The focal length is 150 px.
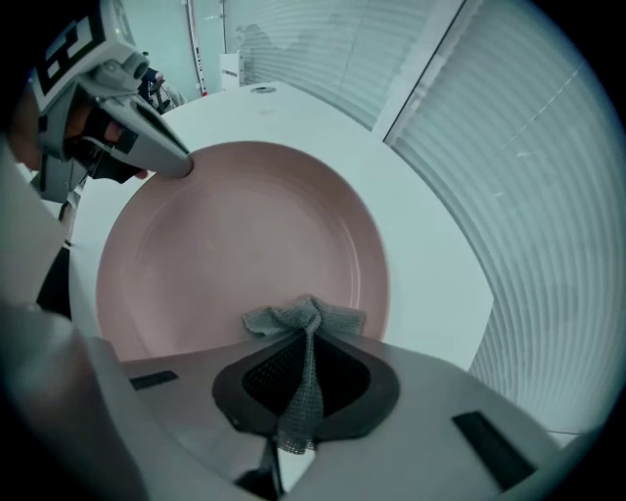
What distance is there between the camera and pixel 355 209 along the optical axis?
0.13m

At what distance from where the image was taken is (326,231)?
0.13 metres

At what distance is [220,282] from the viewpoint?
110mm

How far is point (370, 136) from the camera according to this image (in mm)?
218

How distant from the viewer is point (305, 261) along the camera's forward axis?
124 millimetres

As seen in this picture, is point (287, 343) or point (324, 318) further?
point (324, 318)

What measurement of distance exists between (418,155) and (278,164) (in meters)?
0.26

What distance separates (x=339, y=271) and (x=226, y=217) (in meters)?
0.12

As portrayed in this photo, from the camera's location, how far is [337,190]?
0.444ft

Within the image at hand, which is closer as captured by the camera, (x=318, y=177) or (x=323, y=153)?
(x=318, y=177)

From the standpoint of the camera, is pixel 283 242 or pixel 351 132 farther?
pixel 351 132

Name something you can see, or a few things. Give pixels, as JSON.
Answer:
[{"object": "grey mesh cloth", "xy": [305, 318]}]

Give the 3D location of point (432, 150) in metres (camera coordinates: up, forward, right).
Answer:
(0.176, 0.181, 0.205)

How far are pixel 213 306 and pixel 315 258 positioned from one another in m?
0.09

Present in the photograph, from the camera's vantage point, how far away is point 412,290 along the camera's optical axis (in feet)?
0.46

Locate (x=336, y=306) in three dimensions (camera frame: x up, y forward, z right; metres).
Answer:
(-0.045, 0.119, 0.020)

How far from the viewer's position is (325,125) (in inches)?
8.21
